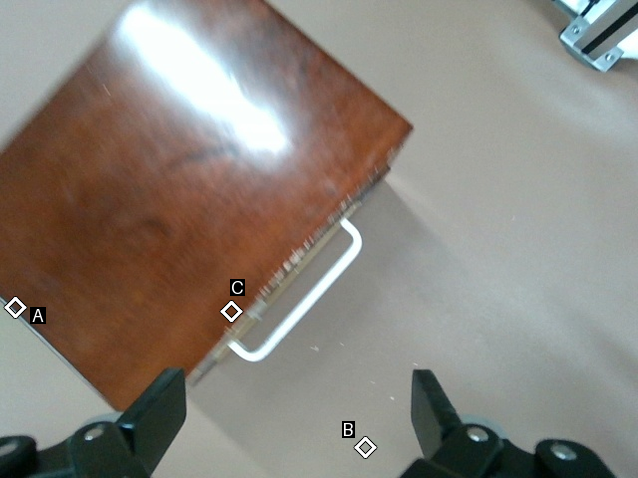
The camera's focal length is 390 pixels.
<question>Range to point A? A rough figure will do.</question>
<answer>13 inches</answer>
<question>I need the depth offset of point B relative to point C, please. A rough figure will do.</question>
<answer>8 inches</answer>
